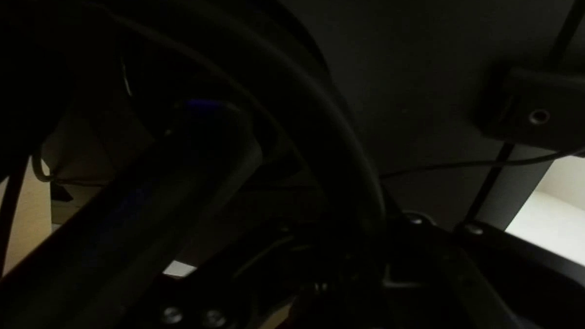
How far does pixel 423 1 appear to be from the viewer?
0.17 m

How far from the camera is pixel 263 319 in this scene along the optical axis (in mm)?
110

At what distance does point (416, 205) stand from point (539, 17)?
0.14 m

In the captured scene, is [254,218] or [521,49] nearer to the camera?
[521,49]

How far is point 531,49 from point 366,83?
0.268 feet

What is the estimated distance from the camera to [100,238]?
0.414ft

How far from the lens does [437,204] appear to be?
0.26 m

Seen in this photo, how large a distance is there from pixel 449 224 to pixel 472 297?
212 mm

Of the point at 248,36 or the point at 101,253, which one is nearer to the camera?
the point at 248,36

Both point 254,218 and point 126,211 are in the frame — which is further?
point 254,218

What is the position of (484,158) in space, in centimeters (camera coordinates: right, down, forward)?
(12.2, -0.4, 22.7)

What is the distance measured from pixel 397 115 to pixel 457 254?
0.13 metres

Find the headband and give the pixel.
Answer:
[317, 103]

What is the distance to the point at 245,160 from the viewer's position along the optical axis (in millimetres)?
168

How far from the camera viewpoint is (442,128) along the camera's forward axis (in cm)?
21.4

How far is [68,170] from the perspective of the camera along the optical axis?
1.085 ft

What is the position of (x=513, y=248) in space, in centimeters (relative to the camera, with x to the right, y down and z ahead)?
(6.8, 2.6, 11.0)

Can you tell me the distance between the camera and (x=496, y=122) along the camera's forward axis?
19.1 cm
